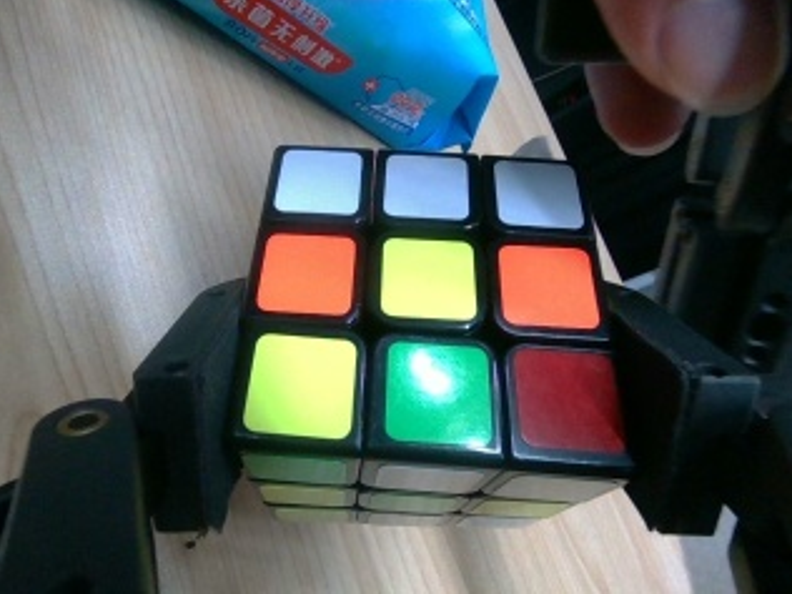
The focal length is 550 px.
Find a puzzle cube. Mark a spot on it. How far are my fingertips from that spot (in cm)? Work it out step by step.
Where the fingertips would meet: pixel (403, 324), depth ≈ 11.2 cm
Puzzle cube: pixel (427, 309), depth ≈ 7.3 cm
Forward = object depth − fingertip depth = 7.3 − 11.2 = -3.9 cm
Right of the fingertips ≈ 0.0 cm
Down from the fingertips ≈ -0.4 cm
Distance = √(forward² + right² + down²) = √((-3.9)² + 0.0² + (-0.4)²) = 3.9 cm
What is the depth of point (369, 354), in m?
0.072
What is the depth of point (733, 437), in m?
0.061
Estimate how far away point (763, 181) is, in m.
0.073
